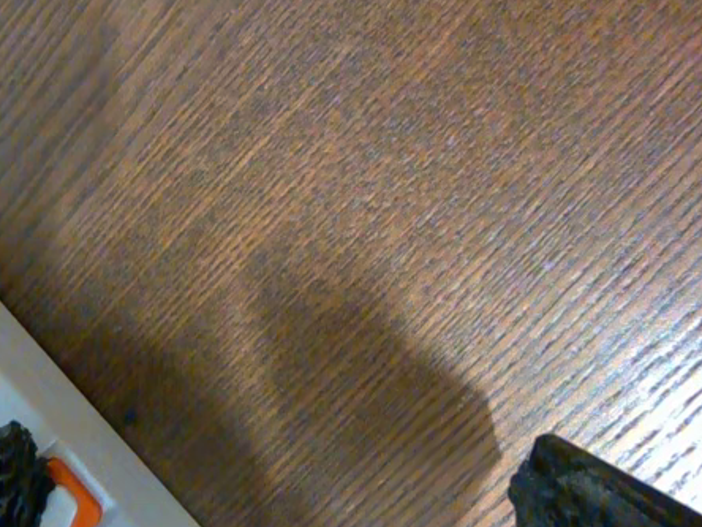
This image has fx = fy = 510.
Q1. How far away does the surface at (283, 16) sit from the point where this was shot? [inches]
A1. 4.6 in

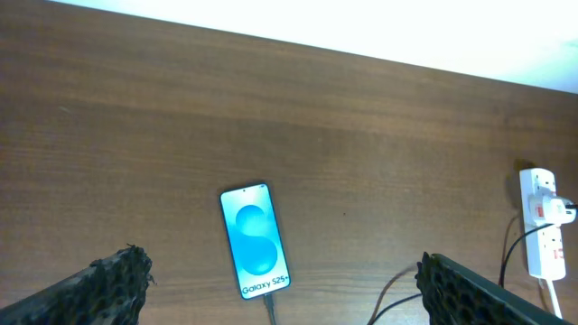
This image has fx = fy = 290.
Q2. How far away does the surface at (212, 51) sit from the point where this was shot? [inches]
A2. 19.0 in

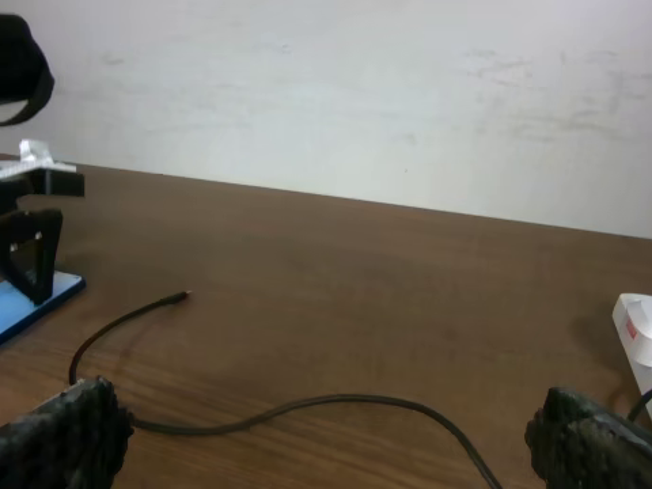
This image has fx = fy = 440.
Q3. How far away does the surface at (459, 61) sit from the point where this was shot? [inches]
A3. 20.9 in

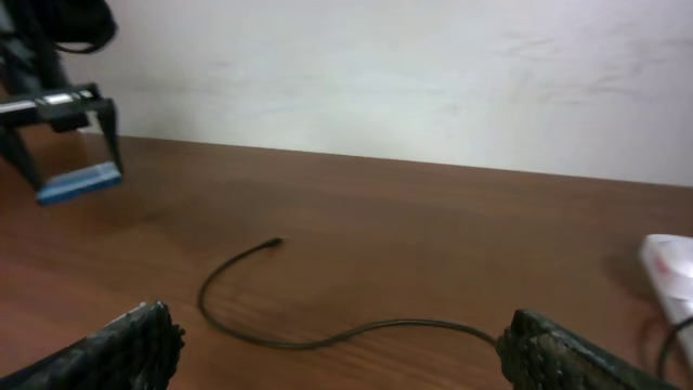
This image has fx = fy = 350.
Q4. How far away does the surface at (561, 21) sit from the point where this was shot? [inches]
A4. 18.5 in

